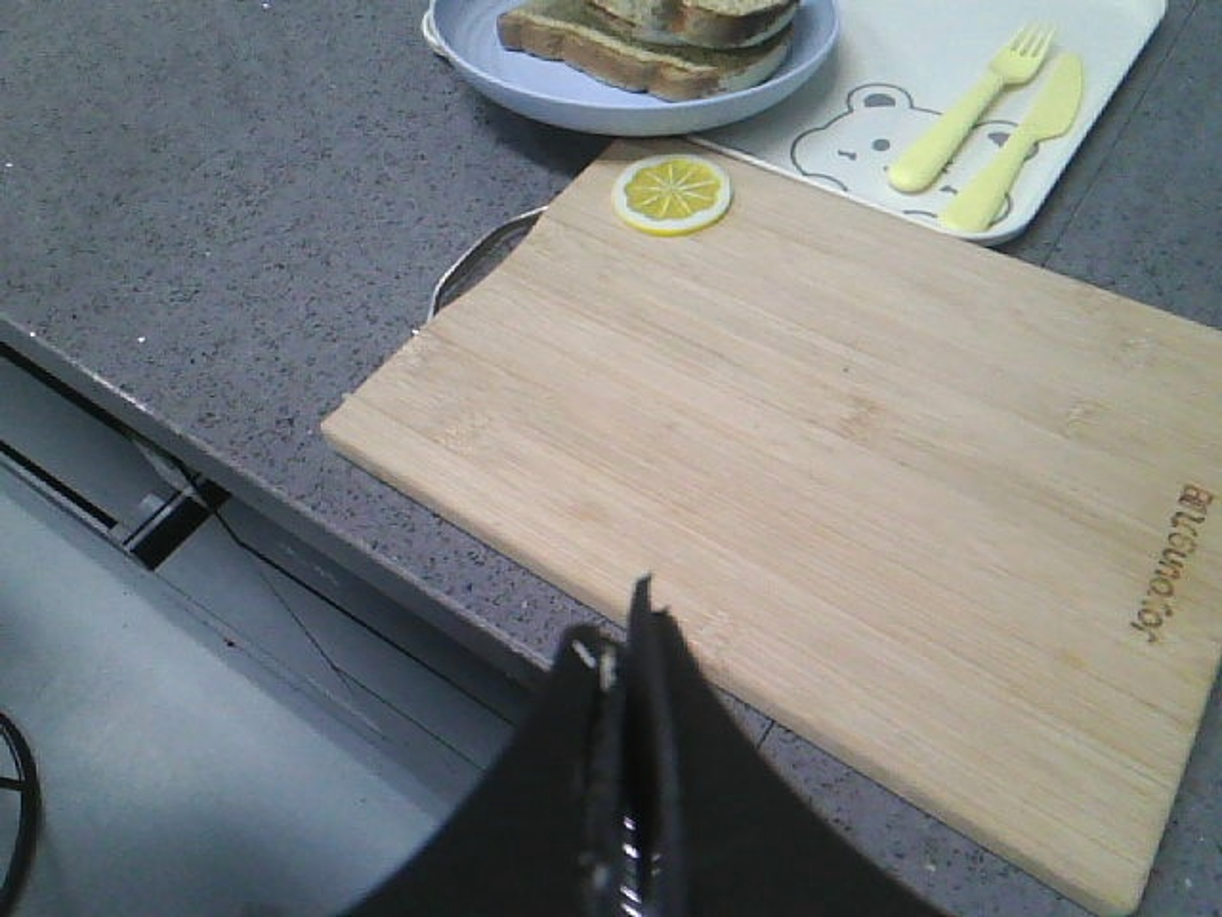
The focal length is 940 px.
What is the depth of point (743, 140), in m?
0.509
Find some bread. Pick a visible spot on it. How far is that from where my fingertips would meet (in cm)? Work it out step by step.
Where the fingertips would meet: at (629, 694), depth ~ 11.7 cm
Bread: at (608, 56), depth ~ 50.1 cm
Ahead = object depth - fingertip depth = 50.1 - 11.7 = 38.4 cm
Right of the fingertips ~ -0.1 cm
Down from the fingertips ~ -23.3 cm
Distance = sqrt(ahead**2 + right**2 + down**2) = sqrt(38.4**2 + (-0.1)**2 + (-23.3)**2) = 44.9 cm
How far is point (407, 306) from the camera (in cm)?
45.4
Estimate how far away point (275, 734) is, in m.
1.196
